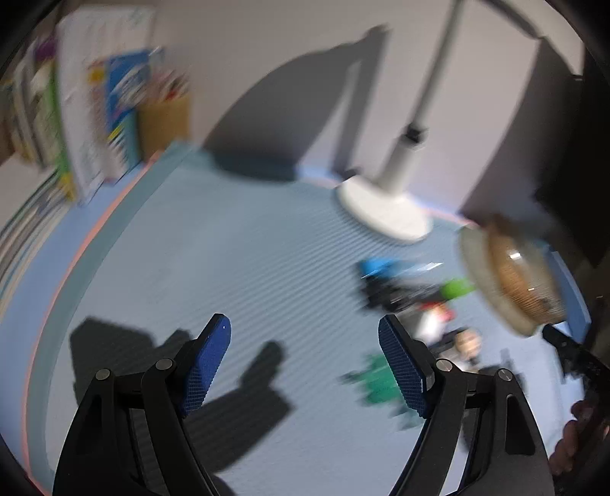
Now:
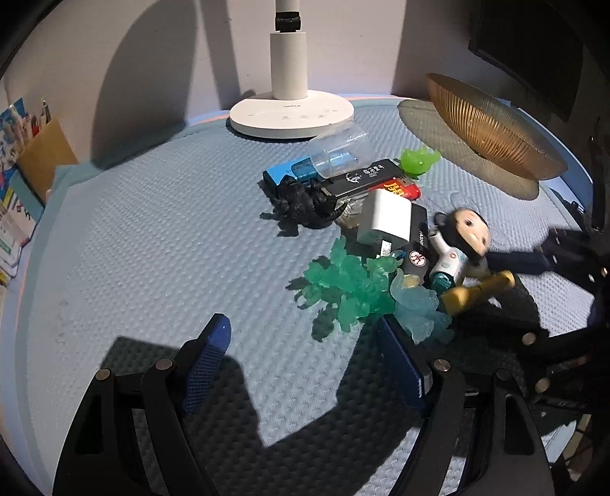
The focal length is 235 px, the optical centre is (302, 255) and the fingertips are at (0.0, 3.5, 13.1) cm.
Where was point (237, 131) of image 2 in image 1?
[342, 207]
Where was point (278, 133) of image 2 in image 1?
[372, 224]
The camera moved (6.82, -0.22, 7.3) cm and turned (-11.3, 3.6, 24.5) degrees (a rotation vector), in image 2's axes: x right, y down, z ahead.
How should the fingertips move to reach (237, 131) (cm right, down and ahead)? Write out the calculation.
Same point in image 1: (342, 207)
Lens distortion: too large to triangulate
Depth: about 23.6 cm
Right of the camera: about -7.5 cm
Down from the camera: about -14.2 cm
From the fingertips = (right, down, depth) - fingertips = (-7.5, -14.2, 23.6) - (0.0, 3.5, 13.1) = (-7.5, -17.7, 10.5) cm
Is that point where the fingertips would close? no
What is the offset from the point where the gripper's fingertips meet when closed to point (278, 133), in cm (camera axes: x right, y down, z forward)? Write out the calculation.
Same point in image 1: (372, 224)
Lens distortion: too large to triangulate
Depth: about 21.3 cm
Right of the camera: about -2.5 cm
Down from the camera: about -12.2 cm
From the fingertips = (right, down, depth) - fingertips = (-2.5, -12.2, 21.3) - (0.0, 3.5, 13.1) = (-2.5, -15.7, 8.2) cm
Is that point where the fingertips would close? no
